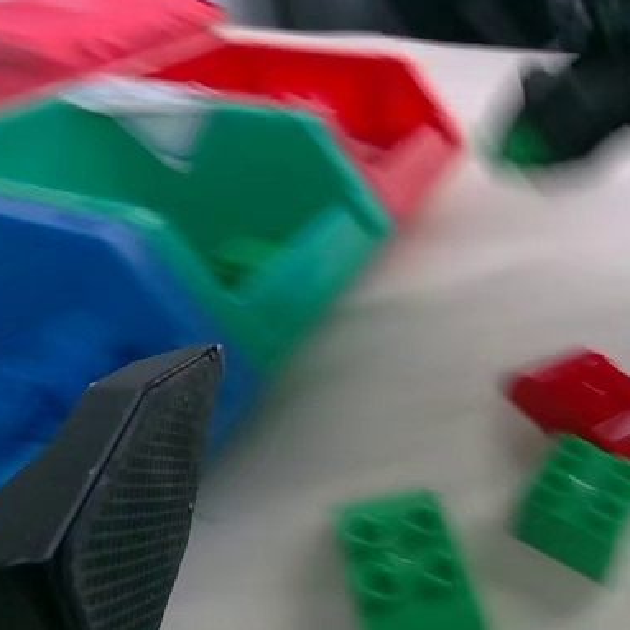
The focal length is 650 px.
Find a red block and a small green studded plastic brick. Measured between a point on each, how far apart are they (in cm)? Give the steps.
Red block: pixel (579, 395), depth: about 23.3 cm
Small green studded plastic brick: pixel (418, 609), depth: about 16.2 cm
Difference across the image: about 7.6 cm
Depth difference = 23.3 - 16.2 = 7.1 cm
Total distance = sqrt(difference across the image^2 + depth difference^2) = sqrt(7.6^2 + 7.1^2) = 10.4 cm
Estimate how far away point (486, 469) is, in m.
0.23
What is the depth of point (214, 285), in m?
0.21
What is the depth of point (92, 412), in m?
0.07
